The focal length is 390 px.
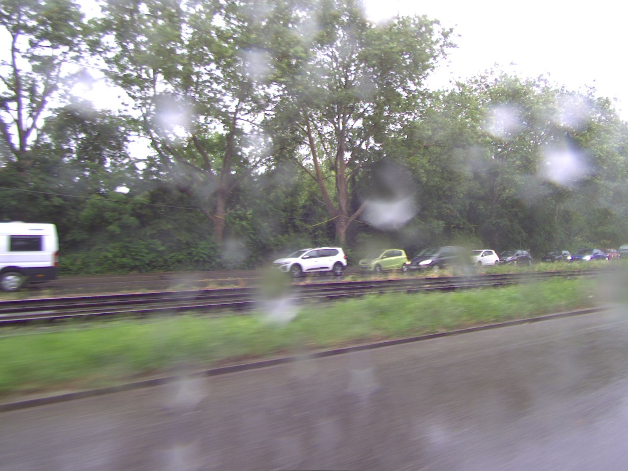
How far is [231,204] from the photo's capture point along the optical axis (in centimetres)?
2809

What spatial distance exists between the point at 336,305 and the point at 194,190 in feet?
68.9

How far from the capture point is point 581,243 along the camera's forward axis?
61316mm

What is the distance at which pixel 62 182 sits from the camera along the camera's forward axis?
22040mm

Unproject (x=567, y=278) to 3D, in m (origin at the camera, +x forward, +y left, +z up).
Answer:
(9.86, -6.55, -1.06)

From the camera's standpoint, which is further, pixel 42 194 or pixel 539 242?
pixel 539 242

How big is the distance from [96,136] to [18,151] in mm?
13072

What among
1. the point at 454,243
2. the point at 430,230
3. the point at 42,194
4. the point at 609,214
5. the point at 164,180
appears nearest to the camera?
the point at 42,194

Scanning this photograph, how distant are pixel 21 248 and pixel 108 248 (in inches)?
293

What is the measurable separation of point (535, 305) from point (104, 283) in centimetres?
2107

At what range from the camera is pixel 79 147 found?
28963 millimetres

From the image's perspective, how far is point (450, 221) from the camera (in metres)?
38.9

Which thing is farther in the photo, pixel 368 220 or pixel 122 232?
pixel 368 220

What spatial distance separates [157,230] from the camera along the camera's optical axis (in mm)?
23014

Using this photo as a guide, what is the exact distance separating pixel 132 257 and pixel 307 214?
14.4 metres

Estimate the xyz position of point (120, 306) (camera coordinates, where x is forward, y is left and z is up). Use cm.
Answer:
(810, 402, -142)

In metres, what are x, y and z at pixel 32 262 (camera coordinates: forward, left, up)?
(14.53, 10.46, -0.97)

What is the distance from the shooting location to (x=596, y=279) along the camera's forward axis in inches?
398

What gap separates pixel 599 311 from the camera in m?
8.79

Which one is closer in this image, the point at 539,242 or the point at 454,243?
the point at 454,243

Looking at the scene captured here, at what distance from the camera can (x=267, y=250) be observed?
27.2m

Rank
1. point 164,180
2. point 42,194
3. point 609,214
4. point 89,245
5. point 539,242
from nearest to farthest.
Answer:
point 42,194 → point 89,245 → point 164,180 → point 539,242 → point 609,214

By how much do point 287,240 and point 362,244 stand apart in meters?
8.76
